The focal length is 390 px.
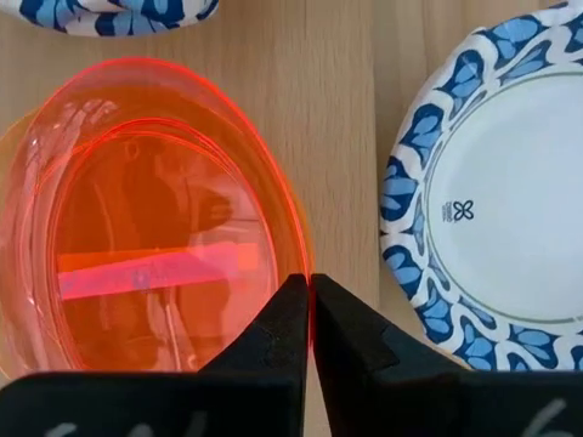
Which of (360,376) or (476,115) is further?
(476,115)

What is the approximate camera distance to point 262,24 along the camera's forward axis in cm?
16.4

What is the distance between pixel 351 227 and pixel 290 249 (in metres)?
0.03

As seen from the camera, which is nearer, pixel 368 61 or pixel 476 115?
pixel 368 61

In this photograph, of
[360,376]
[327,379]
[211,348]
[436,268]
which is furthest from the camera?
[436,268]

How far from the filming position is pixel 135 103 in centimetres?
15.7

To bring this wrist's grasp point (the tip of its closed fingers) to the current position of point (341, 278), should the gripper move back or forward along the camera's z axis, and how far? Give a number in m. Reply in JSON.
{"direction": "forward", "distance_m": 0.068}

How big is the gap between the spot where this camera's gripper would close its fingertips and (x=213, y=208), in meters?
0.07

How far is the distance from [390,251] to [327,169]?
46 mm

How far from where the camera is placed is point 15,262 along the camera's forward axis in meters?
0.17

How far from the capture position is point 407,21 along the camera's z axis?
0.20m

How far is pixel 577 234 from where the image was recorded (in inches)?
8.34

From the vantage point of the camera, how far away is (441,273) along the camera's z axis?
0.679 feet

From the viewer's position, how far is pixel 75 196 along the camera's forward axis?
0.17 meters

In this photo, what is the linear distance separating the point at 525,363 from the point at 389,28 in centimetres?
17.8

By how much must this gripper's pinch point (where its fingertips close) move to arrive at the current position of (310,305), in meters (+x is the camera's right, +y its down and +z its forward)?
(-0.002, 0.000, -0.020)

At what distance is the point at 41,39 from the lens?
167 mm

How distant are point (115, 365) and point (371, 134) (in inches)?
5.80

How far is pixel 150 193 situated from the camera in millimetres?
166

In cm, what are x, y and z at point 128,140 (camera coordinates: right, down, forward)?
(-6.8, -3.3, 16.2)

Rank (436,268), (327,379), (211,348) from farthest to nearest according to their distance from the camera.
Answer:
1. (436,268)
2. (211,348)
3. (327,379)

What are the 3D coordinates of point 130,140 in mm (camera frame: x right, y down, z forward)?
(-67, -33, 162)

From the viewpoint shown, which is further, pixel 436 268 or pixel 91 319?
pixel 436 268

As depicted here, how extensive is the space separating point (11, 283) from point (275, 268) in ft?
0.39

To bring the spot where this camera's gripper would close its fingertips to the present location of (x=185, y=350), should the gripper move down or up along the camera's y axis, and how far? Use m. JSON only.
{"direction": "down", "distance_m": 0.036}

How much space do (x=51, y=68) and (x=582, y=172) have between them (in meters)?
0.26

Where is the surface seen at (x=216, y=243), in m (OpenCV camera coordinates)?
(-0.030, 0.010, 0.158)
